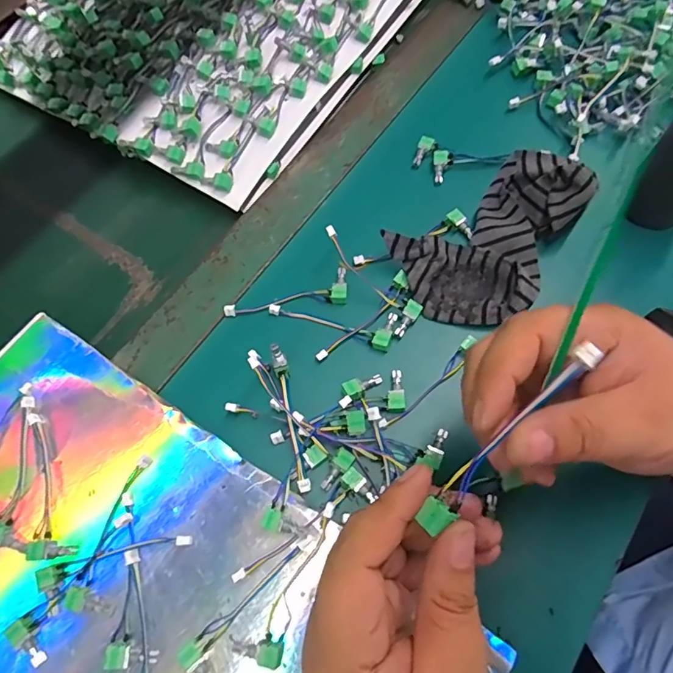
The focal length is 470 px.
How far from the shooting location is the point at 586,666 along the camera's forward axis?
0.346m

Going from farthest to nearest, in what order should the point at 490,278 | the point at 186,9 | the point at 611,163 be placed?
the point at 186,9 → the point at 611,163 → the point at 490,278

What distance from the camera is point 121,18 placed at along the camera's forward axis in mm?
455

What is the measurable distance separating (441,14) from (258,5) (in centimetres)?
19.0

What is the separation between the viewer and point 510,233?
1.145 feet

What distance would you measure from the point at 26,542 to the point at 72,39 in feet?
1.475

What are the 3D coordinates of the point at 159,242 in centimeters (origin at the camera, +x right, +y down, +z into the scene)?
(-15.3, -8.1, 40.5)

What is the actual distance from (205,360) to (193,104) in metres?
0.235

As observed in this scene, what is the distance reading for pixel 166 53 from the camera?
1.398 ft

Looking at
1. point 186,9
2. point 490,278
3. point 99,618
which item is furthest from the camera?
point 186,9

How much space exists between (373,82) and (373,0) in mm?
88

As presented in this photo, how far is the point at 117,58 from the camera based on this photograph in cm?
43.4

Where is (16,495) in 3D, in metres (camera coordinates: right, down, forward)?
(-0.206, 0.102, 0.303)

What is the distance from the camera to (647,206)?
35.1 centimetres

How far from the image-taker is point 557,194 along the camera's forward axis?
1.129 ft

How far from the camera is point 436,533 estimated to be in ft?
0.579

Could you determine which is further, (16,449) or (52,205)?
(52,205)

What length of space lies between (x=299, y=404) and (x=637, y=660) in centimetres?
29.3

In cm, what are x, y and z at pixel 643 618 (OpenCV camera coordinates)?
(22.8, 20.9, 34.8)

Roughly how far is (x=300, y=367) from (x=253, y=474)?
0.080 metres

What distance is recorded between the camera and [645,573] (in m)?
0.413

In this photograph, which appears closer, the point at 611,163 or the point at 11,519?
the point at 11,519

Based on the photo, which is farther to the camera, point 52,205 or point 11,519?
point 52,205
